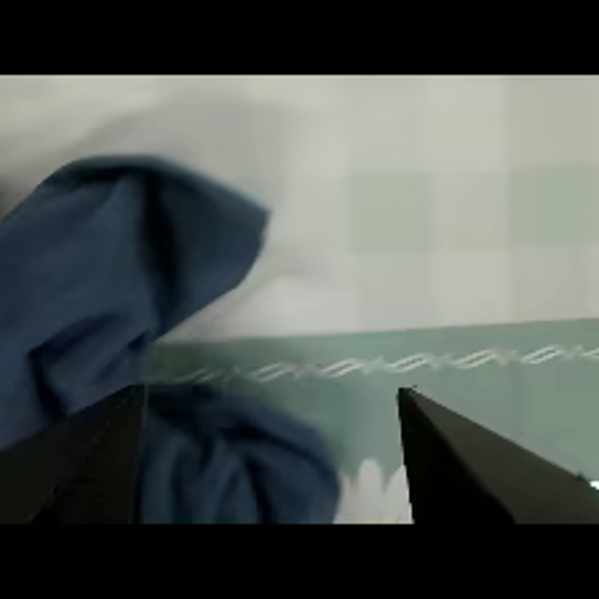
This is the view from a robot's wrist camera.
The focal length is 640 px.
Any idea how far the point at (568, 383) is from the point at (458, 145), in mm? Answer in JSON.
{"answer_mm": 139}

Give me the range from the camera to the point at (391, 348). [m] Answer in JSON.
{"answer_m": 0.322}

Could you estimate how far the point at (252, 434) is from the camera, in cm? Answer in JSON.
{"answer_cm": 31.7}

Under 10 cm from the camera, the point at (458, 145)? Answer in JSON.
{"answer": false}

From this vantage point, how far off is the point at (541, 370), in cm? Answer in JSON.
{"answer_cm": 33.3}

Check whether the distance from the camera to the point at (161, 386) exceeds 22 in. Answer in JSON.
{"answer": false}

